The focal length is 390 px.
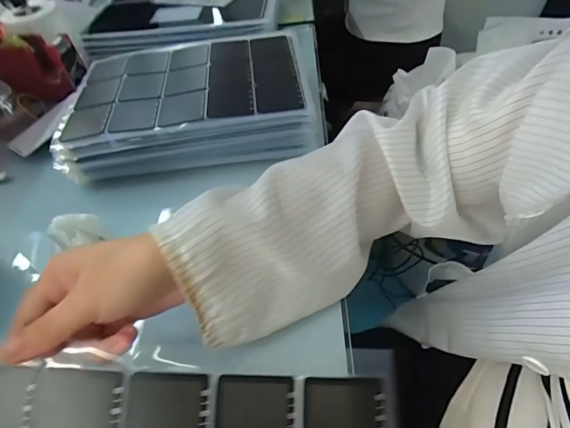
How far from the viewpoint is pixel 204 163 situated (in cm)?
42.7

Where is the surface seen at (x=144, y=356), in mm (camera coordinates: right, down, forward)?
(-88, 89, 242)

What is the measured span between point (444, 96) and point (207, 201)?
20.3cm

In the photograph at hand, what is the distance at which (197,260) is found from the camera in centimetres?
24.4

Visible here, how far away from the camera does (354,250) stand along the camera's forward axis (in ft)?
0.965

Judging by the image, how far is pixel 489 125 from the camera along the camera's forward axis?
261 millimetres

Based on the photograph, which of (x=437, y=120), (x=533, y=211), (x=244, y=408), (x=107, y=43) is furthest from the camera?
(x=107, y=43)

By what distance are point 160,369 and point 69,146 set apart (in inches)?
10.97

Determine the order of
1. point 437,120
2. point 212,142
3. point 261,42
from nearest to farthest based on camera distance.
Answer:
point 437,120
point 212,142
point 261,42

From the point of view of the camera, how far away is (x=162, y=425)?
234 mm

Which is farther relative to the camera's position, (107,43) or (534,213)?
(107,43)

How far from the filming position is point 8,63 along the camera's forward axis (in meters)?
0.549

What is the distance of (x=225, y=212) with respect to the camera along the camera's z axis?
0.866ft

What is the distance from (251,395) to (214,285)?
0.071m

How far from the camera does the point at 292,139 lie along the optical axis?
0.415 m

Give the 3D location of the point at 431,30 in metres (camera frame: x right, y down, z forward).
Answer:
(0.372, -0.465, 0.983)

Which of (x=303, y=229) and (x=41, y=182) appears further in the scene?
(x=41, y=182)

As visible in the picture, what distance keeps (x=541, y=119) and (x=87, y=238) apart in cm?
36.9

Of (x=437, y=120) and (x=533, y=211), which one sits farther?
(x=437, y=120)

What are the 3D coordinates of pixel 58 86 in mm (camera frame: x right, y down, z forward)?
(-331, -186, 567)

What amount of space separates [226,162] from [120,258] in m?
0.209

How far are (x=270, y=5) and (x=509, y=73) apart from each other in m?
0.575

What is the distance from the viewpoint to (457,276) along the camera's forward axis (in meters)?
0.517
